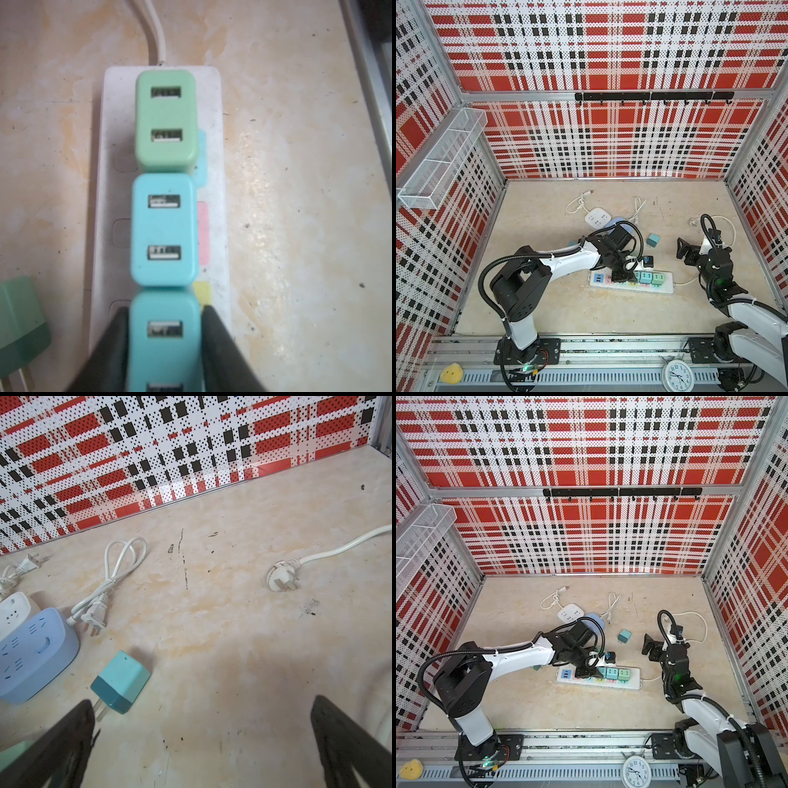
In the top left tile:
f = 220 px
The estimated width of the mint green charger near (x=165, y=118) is 2.5 cm.
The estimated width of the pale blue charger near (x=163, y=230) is 2.5 cm.
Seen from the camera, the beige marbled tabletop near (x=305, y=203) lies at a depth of 15.9 cm.
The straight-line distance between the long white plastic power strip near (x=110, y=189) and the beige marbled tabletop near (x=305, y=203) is 13.7 cm.
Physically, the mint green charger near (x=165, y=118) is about 4.2 cm in length.
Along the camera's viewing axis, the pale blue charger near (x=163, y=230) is 8.3 cm out.
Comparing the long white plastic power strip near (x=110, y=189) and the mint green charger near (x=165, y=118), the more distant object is the long white plastic power strip.
